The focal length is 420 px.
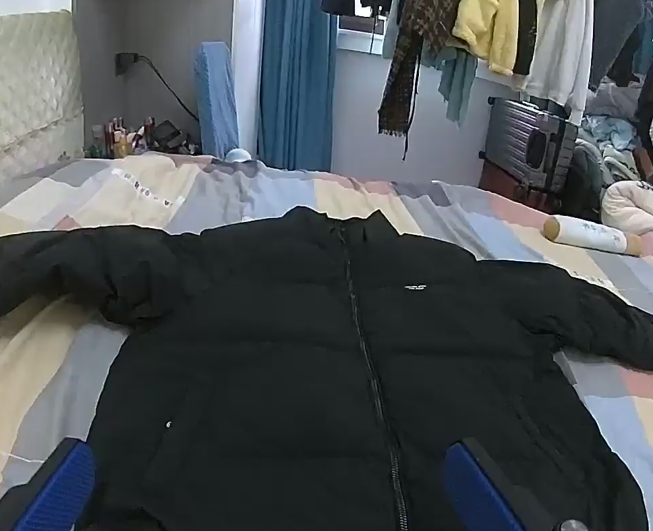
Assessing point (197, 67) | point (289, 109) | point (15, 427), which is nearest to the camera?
point (15, 427)

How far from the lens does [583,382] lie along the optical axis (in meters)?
0.53

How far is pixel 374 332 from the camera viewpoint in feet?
1.73

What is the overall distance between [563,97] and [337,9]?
104.7cm

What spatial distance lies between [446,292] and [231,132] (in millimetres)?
1076

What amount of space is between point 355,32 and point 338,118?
531mm

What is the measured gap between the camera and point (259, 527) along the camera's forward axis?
26.2 centimetres

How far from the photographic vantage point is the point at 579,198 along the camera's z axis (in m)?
1.88

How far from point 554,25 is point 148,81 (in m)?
1.64

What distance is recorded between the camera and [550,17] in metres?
1.30

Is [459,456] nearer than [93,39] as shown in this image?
Yes

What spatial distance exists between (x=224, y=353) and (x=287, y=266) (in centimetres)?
21.7

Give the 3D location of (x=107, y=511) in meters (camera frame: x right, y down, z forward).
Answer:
(-0.168, 0.190, 0.249)

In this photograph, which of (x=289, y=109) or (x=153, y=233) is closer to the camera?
(x=153, y=233)

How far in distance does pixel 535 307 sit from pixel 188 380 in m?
0.50

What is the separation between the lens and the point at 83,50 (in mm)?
1035

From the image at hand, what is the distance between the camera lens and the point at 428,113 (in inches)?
91.07

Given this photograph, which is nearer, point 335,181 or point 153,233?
point 153,233

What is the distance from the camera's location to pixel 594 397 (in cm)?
50.1

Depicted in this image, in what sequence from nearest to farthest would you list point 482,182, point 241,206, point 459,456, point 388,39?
point 459,456 → point 241,206 → point 388,39 → point 482,182

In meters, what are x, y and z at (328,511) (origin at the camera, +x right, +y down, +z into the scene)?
(0.007, 0.190, 0.284)

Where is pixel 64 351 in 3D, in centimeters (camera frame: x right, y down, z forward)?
(-32.0, 9.9, 42.9)

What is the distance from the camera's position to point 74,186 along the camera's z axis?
0.72 m
